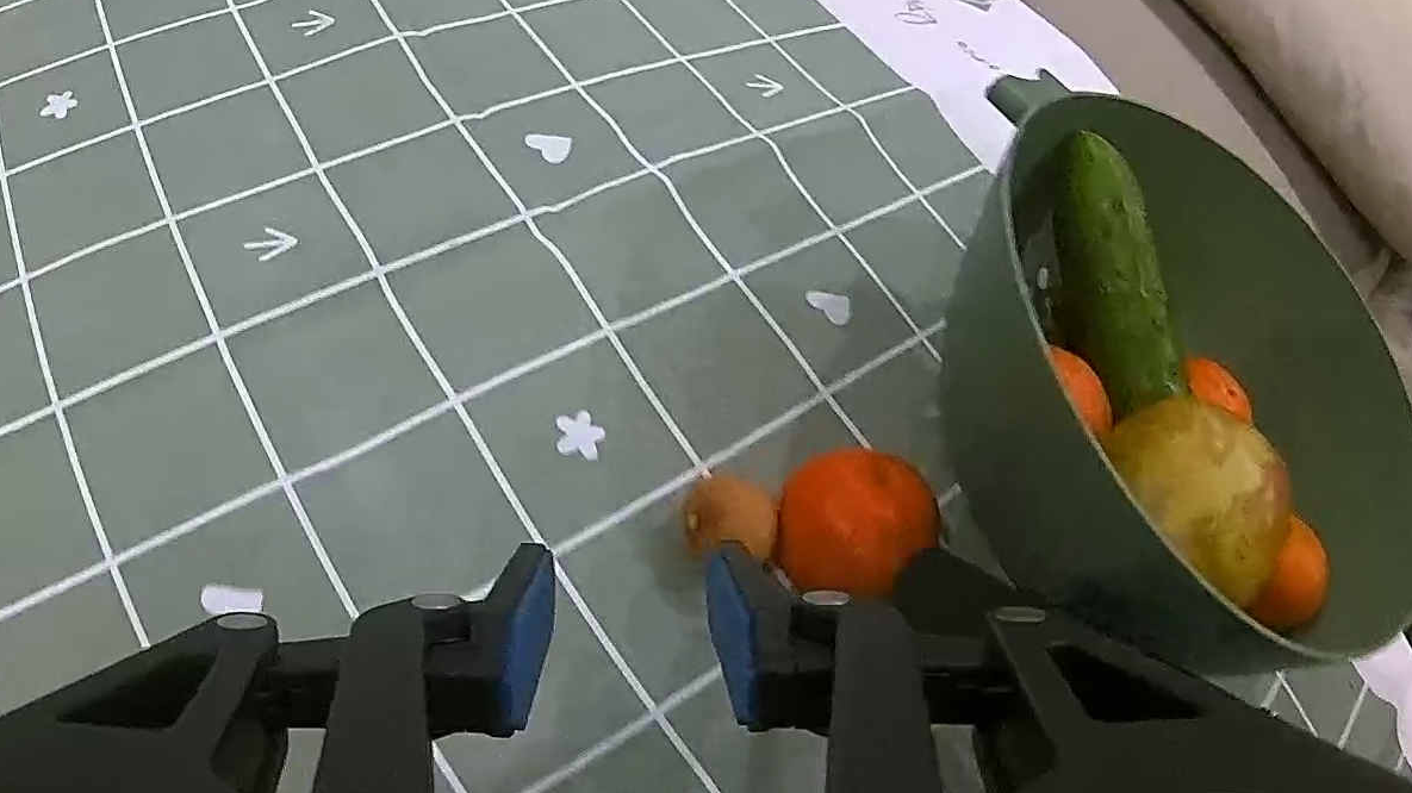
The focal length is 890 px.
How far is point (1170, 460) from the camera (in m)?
0.186
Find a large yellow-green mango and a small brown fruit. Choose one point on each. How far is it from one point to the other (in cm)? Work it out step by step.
Large yellow-green mango: at (1202, 497), depth ≈ 17.8 cm
Small brown fruit: at (728, 516), depth ≈ 21.2 cm
Difference in the image plane ≈ 11.3 cm
Depth difference = 21.2 − 17.8 = 3.4 cm
Distance = √(difference in the image plane² + depth difference²) = √(11.3² + 3.4²) = 11.8 cm
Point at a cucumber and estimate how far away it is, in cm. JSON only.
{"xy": [1115, 270], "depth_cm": 24.7}
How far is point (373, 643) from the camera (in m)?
0.094
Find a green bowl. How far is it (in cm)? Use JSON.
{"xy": [1342, 319], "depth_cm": 25.4}
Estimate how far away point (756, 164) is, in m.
0.309
